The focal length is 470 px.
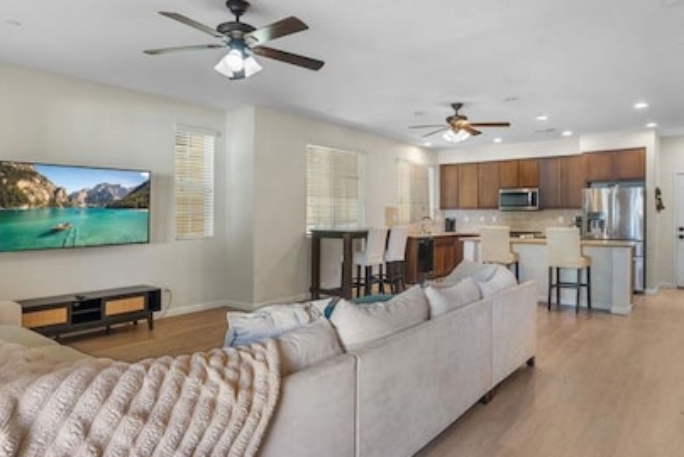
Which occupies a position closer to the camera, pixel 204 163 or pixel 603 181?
pixel 204 163

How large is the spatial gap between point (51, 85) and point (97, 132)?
23.8 inches

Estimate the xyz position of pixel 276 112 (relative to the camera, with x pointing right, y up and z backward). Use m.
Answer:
(-0.86, 1.55, -6.12)

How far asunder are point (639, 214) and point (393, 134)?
403cm

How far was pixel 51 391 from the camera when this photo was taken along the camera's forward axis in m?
1.18

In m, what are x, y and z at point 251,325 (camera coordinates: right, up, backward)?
(-0.39, -0.41, -2.01)

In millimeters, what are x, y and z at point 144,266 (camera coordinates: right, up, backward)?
(-2262, -427, -5358)

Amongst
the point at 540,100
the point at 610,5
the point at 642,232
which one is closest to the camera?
the point at 610,5

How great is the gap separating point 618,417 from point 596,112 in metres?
4.45

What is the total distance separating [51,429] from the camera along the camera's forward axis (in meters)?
1.14

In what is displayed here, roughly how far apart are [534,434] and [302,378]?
176 centimetres

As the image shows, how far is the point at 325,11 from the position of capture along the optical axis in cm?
309

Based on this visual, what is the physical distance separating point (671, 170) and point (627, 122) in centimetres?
177

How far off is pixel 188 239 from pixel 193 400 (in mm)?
4679

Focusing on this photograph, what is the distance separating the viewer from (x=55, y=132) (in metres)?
4.57

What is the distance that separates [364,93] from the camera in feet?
17.3

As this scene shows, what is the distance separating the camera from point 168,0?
115 inches

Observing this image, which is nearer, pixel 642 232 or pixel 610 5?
pixel 610 5

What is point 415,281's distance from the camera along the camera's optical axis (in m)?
7.71

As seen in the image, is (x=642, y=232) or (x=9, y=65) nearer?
(x=9, y=65)

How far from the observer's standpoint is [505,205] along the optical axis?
8811 mm

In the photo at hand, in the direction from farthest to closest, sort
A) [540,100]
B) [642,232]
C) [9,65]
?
[642,232] > [540,100] > [9,65]

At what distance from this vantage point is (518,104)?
18.5ft
